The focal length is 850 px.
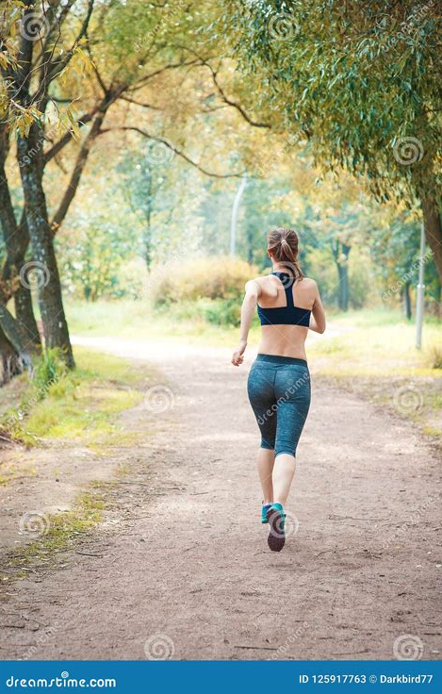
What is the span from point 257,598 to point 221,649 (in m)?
0.75

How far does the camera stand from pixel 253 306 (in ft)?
18.6

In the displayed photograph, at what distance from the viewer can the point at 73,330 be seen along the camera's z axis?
34472 millimetres

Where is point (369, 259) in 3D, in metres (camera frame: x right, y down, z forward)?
(6.74, -3.94, 38.37)

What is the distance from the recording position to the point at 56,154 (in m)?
17.6

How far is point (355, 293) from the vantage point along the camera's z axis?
54403mm

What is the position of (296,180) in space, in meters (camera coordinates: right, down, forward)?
(1.80, -3.97, 20.27)

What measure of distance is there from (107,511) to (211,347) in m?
18.4

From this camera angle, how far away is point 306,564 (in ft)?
17.9

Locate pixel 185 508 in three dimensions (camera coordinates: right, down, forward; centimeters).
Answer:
(-30, 137, 720)

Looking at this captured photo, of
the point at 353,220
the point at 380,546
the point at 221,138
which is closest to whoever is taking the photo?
the point at 380,546

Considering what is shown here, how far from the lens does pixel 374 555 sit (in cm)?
570

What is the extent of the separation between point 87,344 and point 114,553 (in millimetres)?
19907

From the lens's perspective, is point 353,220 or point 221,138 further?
point 353,220

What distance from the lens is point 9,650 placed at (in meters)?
4.17

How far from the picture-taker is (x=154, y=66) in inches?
687

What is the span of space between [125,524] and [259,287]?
2375mm

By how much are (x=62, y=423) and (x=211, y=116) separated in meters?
11.6

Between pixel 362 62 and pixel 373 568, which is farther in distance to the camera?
pixel 362 62

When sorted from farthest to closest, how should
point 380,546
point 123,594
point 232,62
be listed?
point 232,62, point 380,546, point 123,594

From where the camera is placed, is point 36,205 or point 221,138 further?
point 221,138

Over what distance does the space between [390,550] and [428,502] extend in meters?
1.65

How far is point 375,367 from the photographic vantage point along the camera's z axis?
59.9ft
